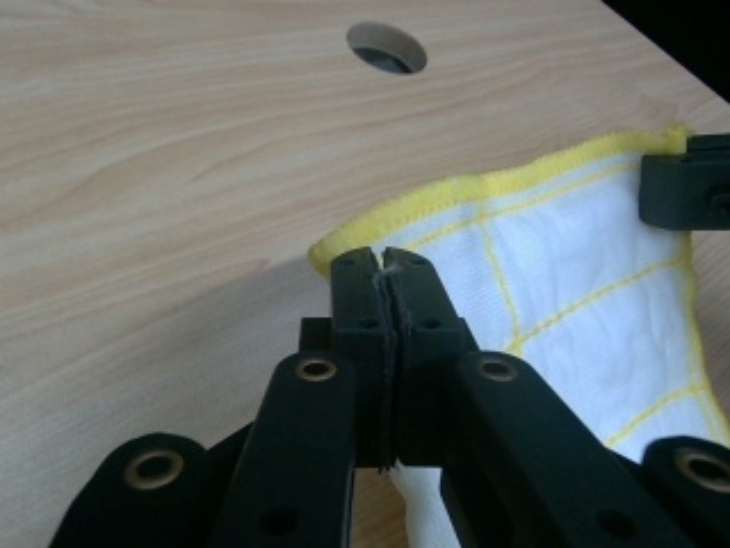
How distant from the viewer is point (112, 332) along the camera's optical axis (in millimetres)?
154

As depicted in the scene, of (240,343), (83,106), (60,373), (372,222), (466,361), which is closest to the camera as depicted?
(466,361)

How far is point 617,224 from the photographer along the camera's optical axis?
0.162 m

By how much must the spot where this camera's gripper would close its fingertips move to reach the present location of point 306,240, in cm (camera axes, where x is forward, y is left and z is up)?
(8.4, 2.5, 2.1)

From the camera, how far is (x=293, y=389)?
68 millimetres

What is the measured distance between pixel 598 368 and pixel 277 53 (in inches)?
8.37

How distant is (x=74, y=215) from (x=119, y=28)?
4.61 inches

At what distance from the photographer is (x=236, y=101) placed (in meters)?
0.229

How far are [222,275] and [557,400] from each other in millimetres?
136

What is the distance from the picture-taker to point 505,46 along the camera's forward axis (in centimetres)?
33.4

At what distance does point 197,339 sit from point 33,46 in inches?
6.34

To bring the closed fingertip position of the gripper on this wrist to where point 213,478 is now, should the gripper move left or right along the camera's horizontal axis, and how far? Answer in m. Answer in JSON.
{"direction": "left", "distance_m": 0.020}

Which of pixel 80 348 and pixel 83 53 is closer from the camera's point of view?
pixel 80 348

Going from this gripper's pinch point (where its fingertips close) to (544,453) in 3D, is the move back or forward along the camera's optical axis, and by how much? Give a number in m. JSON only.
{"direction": "back", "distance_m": 0.057}

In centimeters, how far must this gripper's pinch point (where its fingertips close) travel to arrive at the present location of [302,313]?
7.0

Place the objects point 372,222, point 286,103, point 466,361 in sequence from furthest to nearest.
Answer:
point 286,103
point 372,222
point 466,361

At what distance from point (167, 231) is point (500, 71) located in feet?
0.773

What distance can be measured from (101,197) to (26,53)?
8.9 centimetres

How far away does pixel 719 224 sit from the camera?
15.5 cm

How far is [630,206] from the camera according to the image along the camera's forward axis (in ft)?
0.546

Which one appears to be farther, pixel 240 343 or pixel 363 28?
pixel 363 28

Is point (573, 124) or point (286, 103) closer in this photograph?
point (286, 103)

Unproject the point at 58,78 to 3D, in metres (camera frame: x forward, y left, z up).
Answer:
(0.204, 0.133, 0.084)

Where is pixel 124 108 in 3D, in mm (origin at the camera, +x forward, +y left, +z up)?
(207, 104, 72)

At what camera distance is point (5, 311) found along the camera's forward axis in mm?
147

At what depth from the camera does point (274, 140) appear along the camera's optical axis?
22.3 centimetres

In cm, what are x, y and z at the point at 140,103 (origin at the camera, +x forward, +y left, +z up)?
(21.0, 9.9, 7.5)
